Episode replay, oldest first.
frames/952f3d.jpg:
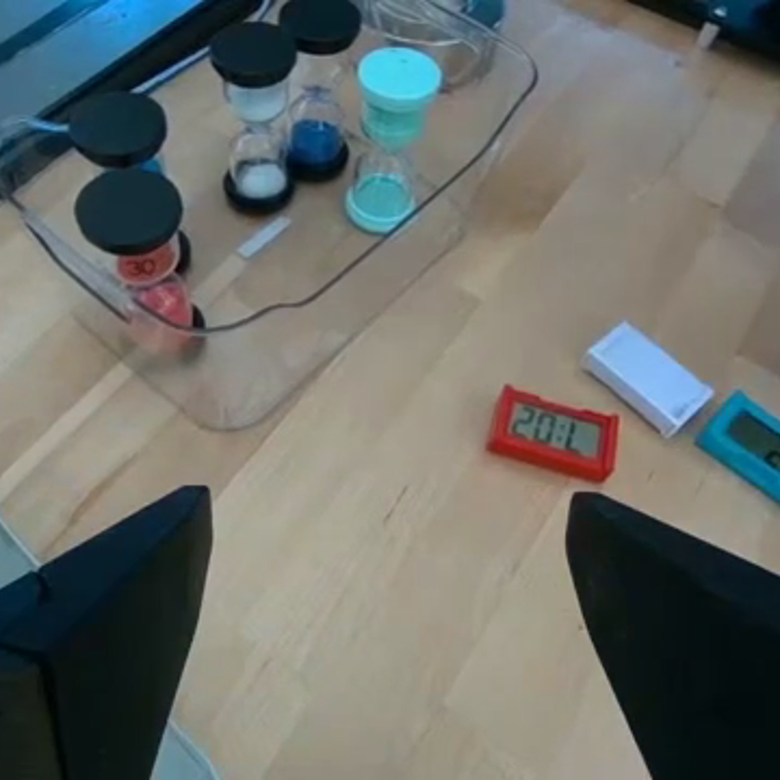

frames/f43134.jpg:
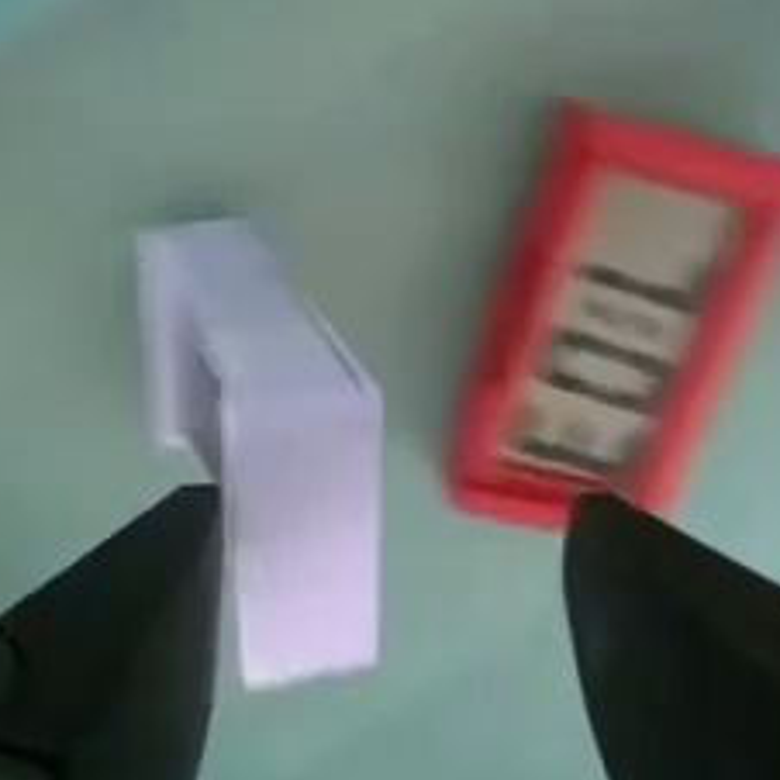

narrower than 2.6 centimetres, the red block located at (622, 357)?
no
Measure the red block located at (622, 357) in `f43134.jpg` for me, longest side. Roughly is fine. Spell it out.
six centimetres
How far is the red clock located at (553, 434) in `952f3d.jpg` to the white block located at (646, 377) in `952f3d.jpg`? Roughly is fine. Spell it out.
seven centimetres
